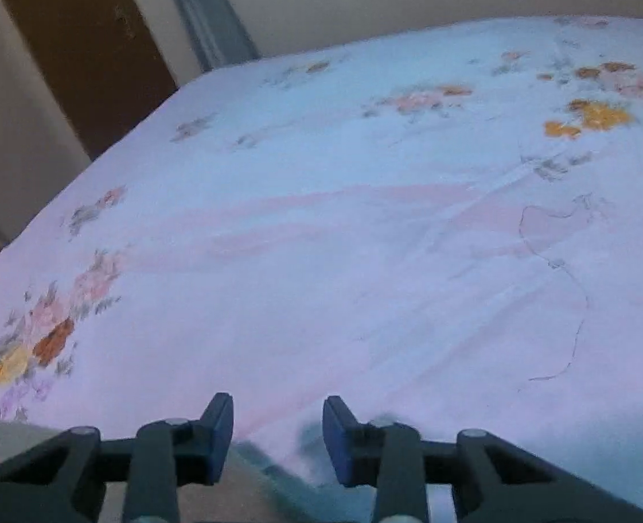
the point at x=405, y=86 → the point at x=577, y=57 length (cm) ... 28.1
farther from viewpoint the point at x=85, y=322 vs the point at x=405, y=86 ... point at x=405, y=86
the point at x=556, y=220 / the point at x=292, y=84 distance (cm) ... 64.4
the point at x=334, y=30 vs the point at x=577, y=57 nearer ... point at x=577, y=57
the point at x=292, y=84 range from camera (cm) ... 78.3
